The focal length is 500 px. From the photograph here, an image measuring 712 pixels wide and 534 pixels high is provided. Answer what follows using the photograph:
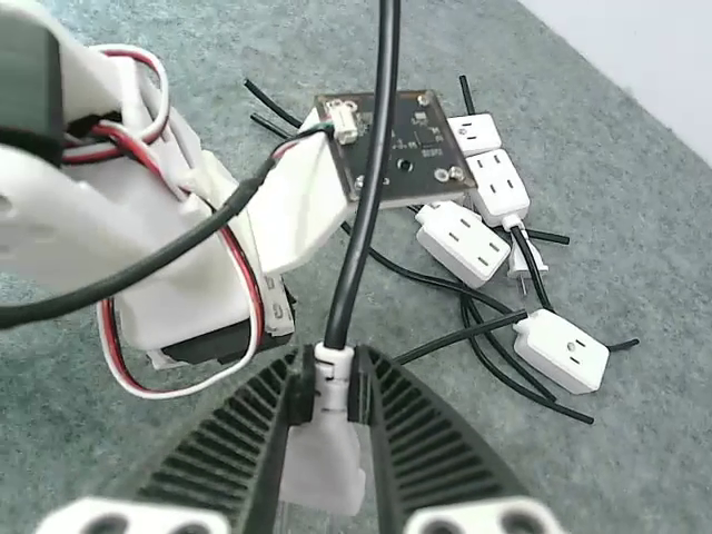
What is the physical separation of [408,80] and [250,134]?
0.425 ft

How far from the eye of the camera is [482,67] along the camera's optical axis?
39.9cm

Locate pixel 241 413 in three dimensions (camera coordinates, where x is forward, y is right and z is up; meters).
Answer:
(0.099, -0.025, -0.029)

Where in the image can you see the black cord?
[362,223]

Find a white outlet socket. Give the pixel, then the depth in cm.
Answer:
(324, 446), 12.9 cm

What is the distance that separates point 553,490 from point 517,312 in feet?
0.318

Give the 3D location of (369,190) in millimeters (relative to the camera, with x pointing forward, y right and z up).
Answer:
(125, 1, 19)

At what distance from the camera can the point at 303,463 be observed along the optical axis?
5.14 inches

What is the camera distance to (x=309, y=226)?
0.464ft

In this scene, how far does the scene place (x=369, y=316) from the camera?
289 mm

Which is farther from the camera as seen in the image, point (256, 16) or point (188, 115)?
point (256, 16)

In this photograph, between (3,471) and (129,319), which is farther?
(3,471)

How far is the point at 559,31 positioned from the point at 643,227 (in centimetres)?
20.0

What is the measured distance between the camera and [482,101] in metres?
0.383

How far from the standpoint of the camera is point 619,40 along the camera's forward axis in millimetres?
432

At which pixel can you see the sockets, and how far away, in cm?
(462, 238), 28.8 cm

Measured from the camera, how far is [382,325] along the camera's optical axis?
0.947ft

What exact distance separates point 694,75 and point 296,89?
0.319 m

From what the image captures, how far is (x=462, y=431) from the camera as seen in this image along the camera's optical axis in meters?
0.095

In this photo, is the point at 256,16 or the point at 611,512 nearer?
the point at 611,512
